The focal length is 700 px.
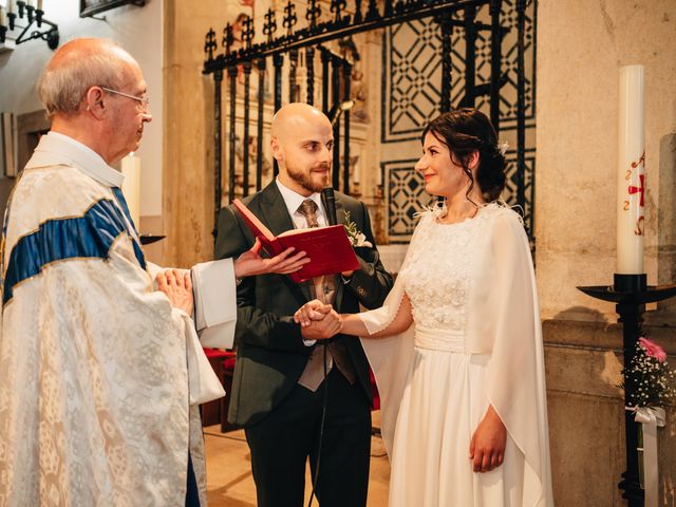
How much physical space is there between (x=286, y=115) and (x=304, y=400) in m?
1.00

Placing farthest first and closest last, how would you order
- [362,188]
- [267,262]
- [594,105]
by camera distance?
[362,188] > [594,105] > [267,262]

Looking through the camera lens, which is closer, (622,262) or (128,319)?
(128,319)

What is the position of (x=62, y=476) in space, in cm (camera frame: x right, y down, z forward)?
(-66, 54, 169)

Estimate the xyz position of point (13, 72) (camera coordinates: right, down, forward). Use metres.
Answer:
(-3.10, -1.73, 6.70)

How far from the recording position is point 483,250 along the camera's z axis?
84.2 inches

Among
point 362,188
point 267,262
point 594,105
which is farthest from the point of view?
point 362,188

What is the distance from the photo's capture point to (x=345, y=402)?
2418mm

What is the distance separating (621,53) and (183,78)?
10.6 ft

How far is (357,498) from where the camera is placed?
8.04 feet

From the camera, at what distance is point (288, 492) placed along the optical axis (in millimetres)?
2387

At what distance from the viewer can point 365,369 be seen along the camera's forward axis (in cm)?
250

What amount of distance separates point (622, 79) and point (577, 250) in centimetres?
72

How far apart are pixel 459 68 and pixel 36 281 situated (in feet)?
17.9

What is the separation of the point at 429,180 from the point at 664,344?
1.03m

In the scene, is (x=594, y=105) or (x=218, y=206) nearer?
(x=594, y=105)

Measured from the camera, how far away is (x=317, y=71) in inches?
253

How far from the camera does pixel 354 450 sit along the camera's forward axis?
7.95ft

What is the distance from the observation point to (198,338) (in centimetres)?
201

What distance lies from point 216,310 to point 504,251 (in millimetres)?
879

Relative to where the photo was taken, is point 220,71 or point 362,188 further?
point 362,188

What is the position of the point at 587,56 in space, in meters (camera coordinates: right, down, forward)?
(0.93, -0.74, 2.63)

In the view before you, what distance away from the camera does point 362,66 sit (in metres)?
6.90
